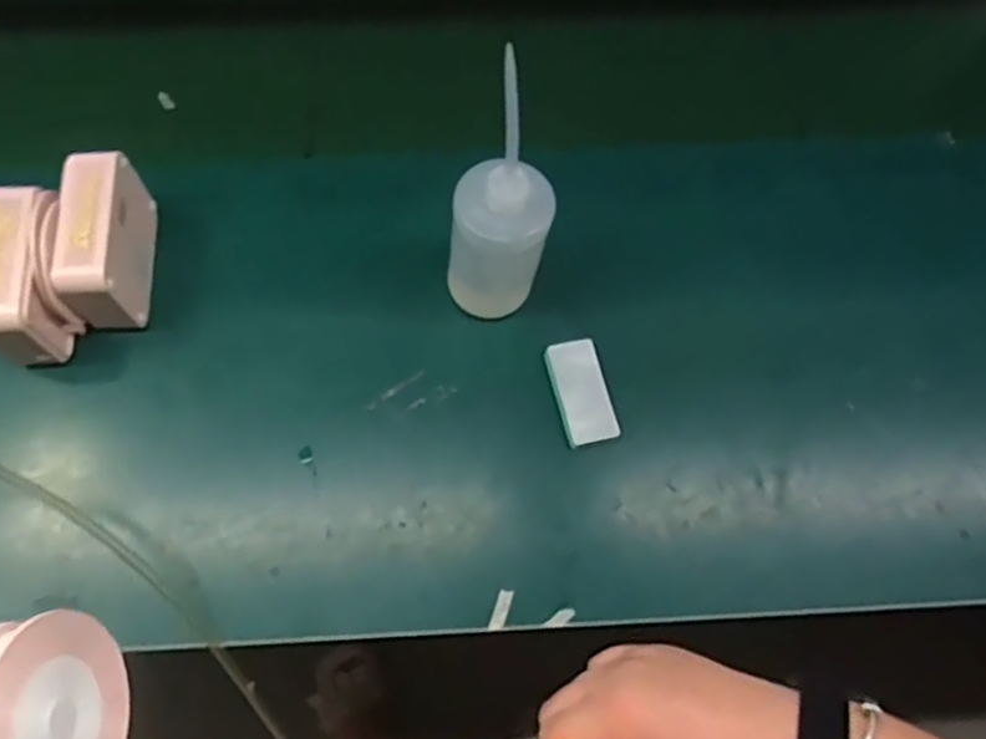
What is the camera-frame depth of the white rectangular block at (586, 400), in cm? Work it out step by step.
Opposite edges: (565, 342), (596, 442)
Physical size parallel to the image plane ≈ 9.2 cm
Size in pixels = √((596 - 565)² + (442 - 342)²) = 105 px
Focal length ≈ 760 px
Depth = focal length · physical size / size in pixels = 760 · 9.2 / 105 = 66.6 cm
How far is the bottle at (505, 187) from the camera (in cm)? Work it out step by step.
Opposite edges: (512, 44), (480, 318)
Physical size parallel to the image plane ≈ 21.4 cm
Size in pixels = √((512 - 480)² + (318 - 44)²) = 276 px
Depth = focal length · physical size / size in pixels = 760 · 21.4 / 276 = 58.9 cm
